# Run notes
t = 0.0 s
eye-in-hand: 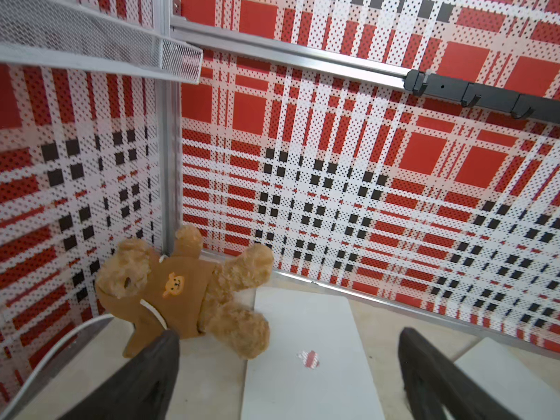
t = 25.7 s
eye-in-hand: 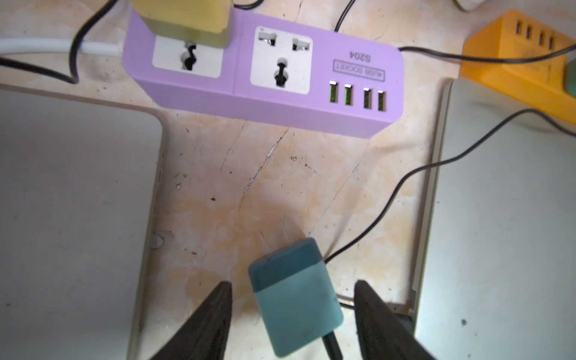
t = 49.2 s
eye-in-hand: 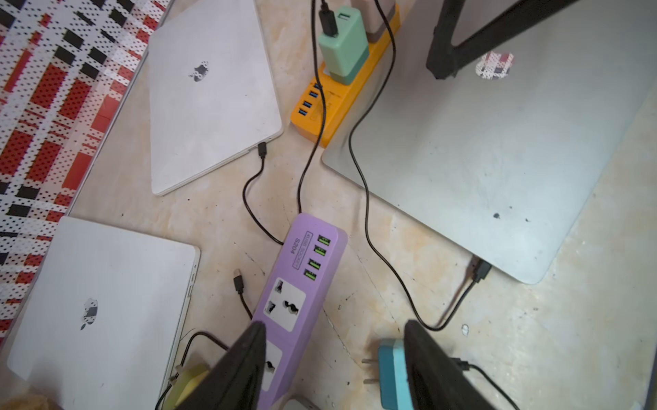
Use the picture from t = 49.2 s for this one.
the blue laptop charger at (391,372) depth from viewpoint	0.17 m.
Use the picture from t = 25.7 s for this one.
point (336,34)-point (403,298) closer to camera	Point (336,34).
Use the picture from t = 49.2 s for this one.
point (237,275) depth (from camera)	0.27 m.
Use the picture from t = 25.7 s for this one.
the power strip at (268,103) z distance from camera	0.11 m.
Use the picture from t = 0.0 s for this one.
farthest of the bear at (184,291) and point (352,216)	Point (352,216).
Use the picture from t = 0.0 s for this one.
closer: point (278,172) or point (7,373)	Point (7,373).
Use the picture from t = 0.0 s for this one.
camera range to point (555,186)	0.44 m.
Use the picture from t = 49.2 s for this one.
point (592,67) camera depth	0.18 m.
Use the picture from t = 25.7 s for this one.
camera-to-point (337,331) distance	0.14 m.
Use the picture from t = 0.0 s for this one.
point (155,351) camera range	0.08 m.
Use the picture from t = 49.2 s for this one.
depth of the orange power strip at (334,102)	0.24 m.
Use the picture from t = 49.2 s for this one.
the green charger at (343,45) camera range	0.20 m.
